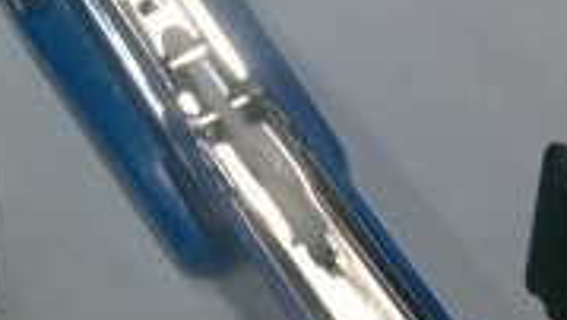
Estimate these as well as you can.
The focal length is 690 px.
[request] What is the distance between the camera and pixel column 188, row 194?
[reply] About 158 mm.
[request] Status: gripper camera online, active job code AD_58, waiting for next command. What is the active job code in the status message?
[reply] The active job code is AD_58.
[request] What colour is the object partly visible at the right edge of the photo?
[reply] It is black or very dark.
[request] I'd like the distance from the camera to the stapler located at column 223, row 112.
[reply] About 148 mm.
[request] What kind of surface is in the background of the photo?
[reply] It is a plain, pale grey or whitish surface.
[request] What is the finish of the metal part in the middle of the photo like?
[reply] Shiny and reflective
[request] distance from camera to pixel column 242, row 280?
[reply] About 165 mm.
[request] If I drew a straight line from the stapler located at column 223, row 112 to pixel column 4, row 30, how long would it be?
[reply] About 80 mm.
